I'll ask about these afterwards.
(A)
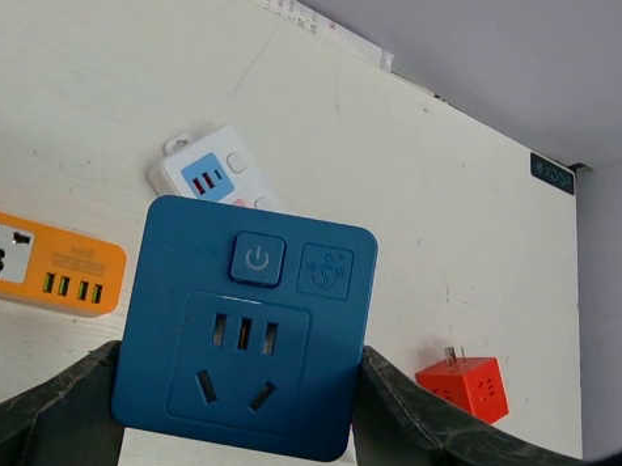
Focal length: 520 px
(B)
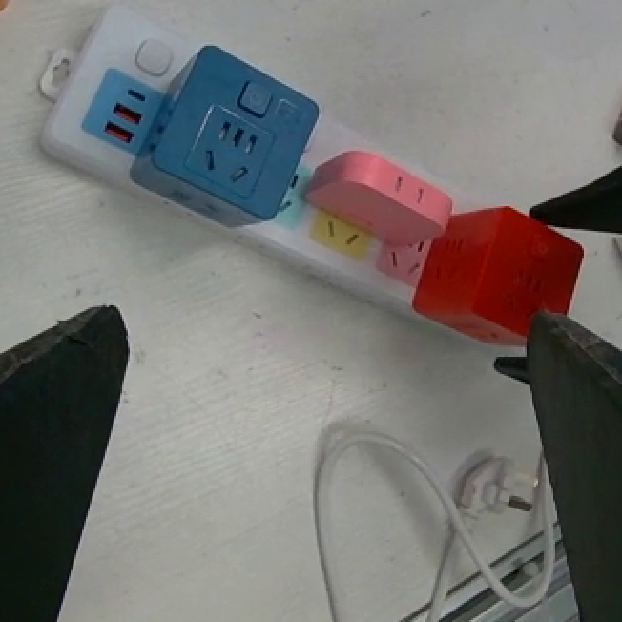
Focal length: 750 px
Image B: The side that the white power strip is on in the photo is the left.
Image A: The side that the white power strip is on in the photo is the left.
